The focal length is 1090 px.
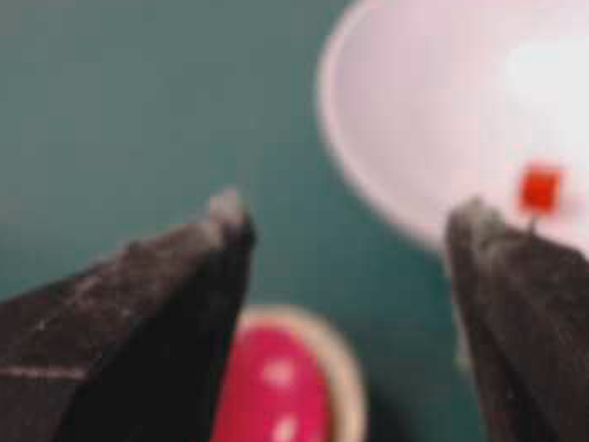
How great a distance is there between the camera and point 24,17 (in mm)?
519

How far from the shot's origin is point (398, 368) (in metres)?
0.385

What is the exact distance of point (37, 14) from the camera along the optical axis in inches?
20.47

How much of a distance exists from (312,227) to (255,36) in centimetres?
11.4

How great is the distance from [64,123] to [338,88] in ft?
0.481

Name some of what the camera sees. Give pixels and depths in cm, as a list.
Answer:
- beige dish [338, 415]: 35.5 cm
- red block [542, 185]: 39.6 cm
- spoon [265, 436]: 34.9 cm
- bowl [549, 93]: 43.8 cm

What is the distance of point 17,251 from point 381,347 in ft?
0.492

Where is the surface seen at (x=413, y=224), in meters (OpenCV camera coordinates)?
(0.037, 0.001, 0.339)

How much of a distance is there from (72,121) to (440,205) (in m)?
0.170

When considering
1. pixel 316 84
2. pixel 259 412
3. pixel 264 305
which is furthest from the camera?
pixel 316 84

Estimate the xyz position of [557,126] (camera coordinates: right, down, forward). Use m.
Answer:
(0.106, -0.038, 0.432)

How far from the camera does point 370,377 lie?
1.260 ft

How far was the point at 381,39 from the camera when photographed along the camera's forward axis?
0.403 m

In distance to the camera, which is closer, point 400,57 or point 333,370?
point 333,370

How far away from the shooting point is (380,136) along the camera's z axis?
0.396 meters

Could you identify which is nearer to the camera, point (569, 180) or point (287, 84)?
point (569, 180)

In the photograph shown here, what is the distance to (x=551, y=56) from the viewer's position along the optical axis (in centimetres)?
43.6

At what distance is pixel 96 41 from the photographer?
1.654ft
